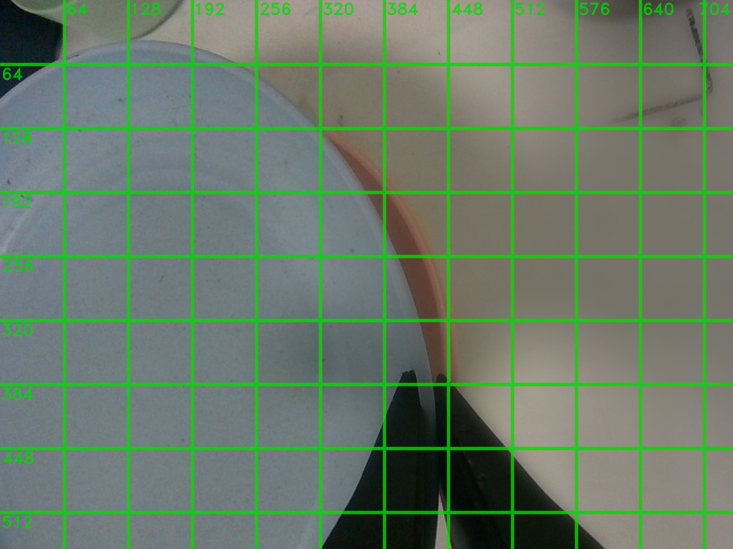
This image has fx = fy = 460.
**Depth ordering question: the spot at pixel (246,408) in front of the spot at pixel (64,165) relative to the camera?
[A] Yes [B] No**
A

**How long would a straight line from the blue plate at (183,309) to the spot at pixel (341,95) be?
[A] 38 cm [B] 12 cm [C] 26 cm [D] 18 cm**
B

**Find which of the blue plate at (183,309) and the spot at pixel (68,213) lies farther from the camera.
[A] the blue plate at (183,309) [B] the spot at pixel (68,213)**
B

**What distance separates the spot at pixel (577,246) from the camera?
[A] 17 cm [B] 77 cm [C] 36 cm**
A

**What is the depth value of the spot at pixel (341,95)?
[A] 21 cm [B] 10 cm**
A

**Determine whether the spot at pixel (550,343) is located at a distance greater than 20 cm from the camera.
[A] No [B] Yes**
A

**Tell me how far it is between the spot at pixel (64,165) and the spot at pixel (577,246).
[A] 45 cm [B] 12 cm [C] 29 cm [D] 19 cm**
D

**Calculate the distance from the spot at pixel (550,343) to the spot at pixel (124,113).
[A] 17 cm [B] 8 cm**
A

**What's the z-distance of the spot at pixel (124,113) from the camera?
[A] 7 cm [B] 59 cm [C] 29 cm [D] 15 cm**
D

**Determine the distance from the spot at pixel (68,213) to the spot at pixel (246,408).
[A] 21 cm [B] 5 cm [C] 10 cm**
C

